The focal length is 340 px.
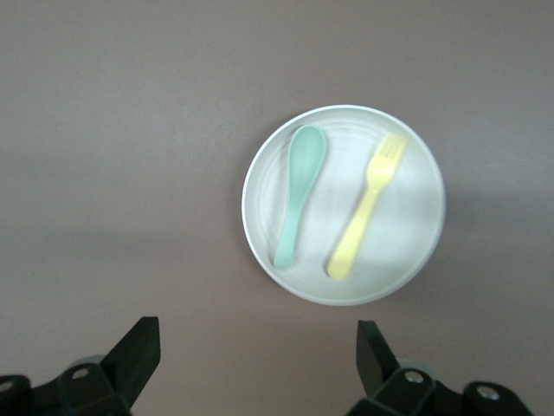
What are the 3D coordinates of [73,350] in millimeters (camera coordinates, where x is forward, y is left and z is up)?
(379, 235, -158)

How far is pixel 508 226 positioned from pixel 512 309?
93 mm

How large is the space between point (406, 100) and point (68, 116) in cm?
34.9

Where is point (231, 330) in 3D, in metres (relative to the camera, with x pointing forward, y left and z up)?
(0.373, 0.054, -0.132)

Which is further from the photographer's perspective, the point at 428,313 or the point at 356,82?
the point at 428,313

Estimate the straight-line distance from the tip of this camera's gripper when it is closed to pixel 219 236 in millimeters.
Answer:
207

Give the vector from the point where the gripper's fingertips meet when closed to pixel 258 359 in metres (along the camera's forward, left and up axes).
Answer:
(0.212, 0.014, -0.104)

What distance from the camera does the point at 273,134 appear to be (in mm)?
328

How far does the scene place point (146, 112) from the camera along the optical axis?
1.133 feet

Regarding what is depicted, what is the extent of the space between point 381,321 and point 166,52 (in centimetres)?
36.3

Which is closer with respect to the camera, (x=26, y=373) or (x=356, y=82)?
(x=356, y=82)

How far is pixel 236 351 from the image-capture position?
14.80 inches

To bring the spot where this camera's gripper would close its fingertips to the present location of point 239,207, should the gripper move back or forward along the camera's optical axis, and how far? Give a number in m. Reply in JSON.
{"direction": "forward", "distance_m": 0.193}

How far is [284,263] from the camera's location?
0.350 meters

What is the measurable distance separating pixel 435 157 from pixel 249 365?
30.4 cm

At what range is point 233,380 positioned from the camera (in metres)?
0.380

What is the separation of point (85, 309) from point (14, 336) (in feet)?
0.293

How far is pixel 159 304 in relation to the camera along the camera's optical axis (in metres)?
0.371

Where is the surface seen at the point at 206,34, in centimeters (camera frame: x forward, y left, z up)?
(33.4, 7.4, 17.8)

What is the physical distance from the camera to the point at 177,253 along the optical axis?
36.4cm

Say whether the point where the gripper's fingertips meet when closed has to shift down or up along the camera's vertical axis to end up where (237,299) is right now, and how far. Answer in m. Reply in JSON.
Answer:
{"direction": "down", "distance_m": 0.034}

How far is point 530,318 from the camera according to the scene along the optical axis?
0.365 meters

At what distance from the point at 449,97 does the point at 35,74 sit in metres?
0.424

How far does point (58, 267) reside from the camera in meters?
0.367

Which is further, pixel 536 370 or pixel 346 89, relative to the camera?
pixel 536 370
